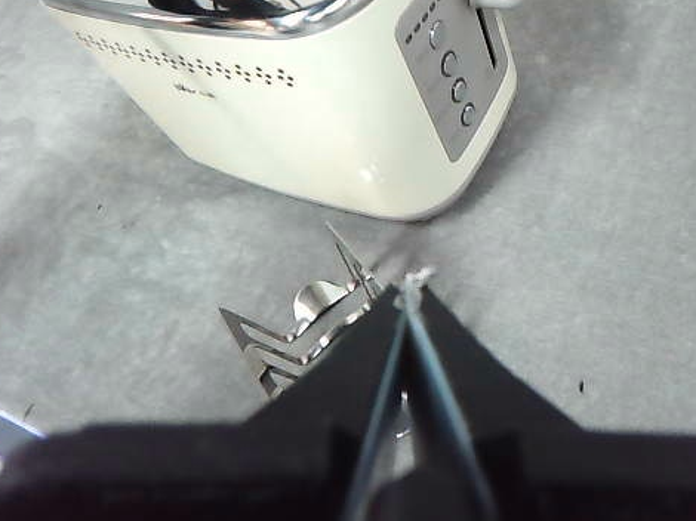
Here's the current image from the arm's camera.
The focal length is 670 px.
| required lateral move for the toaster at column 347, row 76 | left |
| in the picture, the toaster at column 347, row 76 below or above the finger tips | above |
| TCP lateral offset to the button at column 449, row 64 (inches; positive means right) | 0.7 |
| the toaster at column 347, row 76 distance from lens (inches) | 12.2 |
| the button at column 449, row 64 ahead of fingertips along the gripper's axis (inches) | 9.1 |
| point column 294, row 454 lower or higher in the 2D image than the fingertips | lower |
